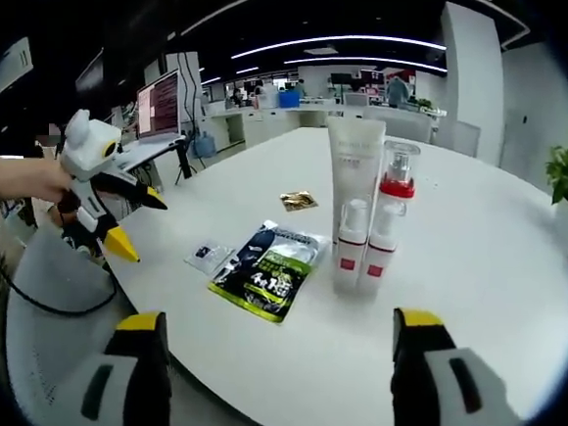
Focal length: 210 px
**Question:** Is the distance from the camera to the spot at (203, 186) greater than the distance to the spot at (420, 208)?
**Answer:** yes

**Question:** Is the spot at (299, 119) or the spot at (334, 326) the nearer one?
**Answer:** spot at (334, 326)

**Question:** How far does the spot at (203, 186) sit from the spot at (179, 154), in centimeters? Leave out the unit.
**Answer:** 32.8

